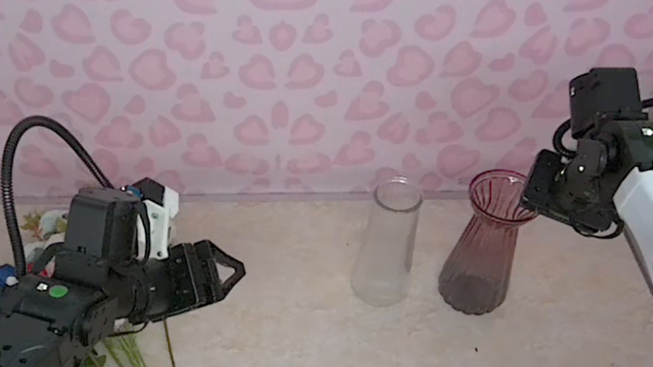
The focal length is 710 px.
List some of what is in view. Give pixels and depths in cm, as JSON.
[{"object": "clear glass vase", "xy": [380, 273], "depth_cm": 109.1}]
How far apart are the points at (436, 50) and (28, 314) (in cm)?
75.3
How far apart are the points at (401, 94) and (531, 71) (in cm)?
19.5
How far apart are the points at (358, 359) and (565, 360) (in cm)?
30.2
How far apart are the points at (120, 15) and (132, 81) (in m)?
0.109
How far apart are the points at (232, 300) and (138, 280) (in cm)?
41.6
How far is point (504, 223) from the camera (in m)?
0.929
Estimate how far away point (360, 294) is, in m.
1.097
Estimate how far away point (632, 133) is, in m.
0.636
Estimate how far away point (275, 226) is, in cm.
120.7
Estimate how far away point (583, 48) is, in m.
1.056
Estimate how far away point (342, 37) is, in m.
1.040
